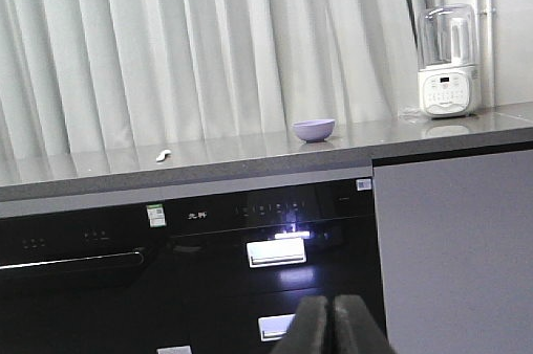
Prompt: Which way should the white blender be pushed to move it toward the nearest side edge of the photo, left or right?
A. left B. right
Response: B

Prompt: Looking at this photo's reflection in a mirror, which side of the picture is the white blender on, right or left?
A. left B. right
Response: A

